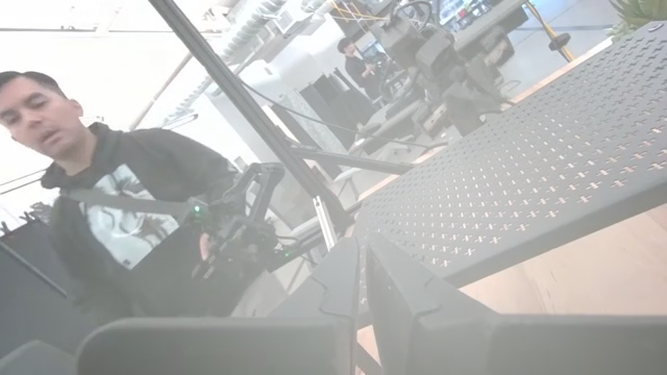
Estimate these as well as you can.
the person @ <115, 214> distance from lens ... 0.83 m
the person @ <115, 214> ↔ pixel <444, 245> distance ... 0.86 m
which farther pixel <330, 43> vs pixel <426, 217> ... pixel <330, 43>
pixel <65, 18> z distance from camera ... 3.08 m
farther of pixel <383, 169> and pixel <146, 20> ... pixel <146, 20>
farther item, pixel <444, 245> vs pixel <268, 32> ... pixel <268, 32>
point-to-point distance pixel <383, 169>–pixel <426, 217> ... 0.49 m
